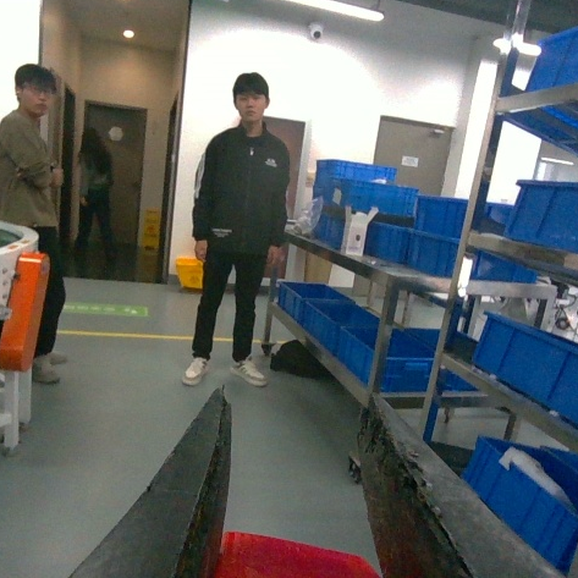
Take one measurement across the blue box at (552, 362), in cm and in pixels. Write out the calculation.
True size ≈ 18.3 cm
Edge pixels: (539, 402), (561, 339)
Apparent size = sqrt((561 - 539)^2 + (402 - 339)^2) = 67 px
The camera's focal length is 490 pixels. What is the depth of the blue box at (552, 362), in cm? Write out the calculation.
Depth = focal length * true size / apparent size = 490 * 18.3 / 67 = 133.8 cm
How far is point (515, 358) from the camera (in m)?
1.434
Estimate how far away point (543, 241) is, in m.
1.349
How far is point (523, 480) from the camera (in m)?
1.436
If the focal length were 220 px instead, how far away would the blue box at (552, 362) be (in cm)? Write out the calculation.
Depth = focal length * true size / apparent size = 220 * 18.3 / 67 = 60.1 cm
